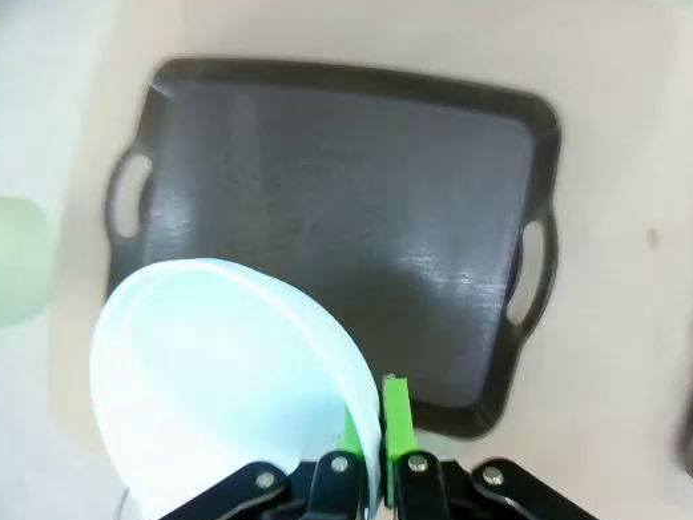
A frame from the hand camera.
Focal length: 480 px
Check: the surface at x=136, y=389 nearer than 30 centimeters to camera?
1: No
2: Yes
2
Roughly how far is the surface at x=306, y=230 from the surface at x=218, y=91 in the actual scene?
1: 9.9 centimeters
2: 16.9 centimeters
2
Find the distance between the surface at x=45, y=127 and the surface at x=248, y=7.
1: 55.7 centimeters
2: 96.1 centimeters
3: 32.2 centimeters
3
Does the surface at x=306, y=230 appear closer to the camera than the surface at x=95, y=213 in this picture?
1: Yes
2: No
1
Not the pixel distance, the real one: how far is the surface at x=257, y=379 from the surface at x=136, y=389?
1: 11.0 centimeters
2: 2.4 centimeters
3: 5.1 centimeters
3
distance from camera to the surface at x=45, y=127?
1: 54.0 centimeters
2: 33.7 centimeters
1
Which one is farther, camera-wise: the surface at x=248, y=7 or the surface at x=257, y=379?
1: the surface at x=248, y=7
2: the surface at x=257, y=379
1
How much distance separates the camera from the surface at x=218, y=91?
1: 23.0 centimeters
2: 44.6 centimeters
2
